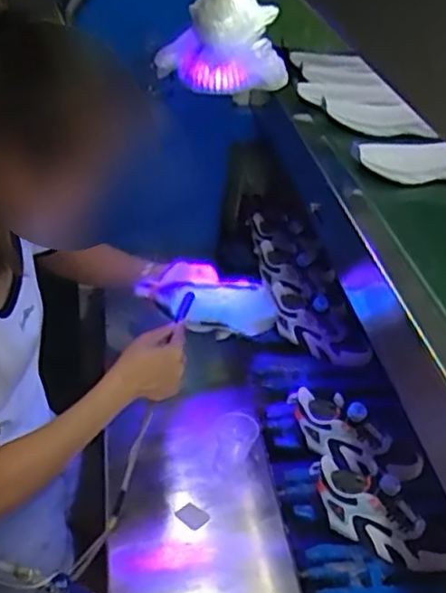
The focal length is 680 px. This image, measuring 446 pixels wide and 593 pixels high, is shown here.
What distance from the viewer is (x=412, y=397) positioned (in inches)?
36.97

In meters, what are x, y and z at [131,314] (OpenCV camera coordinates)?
(-0.175, 0.036, 1.313)

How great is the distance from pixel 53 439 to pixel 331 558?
1.256 ft

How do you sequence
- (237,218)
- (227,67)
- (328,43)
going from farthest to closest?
(237,218) > (328,43) > (227,67)

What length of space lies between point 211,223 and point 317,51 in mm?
376

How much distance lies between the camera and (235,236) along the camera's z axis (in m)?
1.363

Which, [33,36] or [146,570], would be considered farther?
[33,36]

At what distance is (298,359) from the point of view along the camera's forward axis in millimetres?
1135

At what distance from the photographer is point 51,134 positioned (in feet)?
3.586

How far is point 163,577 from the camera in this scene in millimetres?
778

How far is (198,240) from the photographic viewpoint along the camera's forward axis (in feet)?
4.428

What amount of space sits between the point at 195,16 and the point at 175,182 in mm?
511

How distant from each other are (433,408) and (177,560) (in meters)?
0.406

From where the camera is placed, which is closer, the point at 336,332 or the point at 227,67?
the point at 227,67

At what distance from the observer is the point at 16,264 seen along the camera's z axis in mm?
750

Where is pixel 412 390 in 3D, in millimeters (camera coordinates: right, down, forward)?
(266, 133, 939)

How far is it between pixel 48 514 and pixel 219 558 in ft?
0.918

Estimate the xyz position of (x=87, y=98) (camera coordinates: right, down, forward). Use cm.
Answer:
(-19.2, -27.7, 100.7)

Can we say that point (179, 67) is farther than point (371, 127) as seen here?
No

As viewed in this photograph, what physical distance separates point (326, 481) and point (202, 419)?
210 millimetres

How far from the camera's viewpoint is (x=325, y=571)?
2.696ft

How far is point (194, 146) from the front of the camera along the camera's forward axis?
1.144 metres

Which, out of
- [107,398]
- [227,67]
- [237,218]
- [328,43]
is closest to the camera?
[227,67]
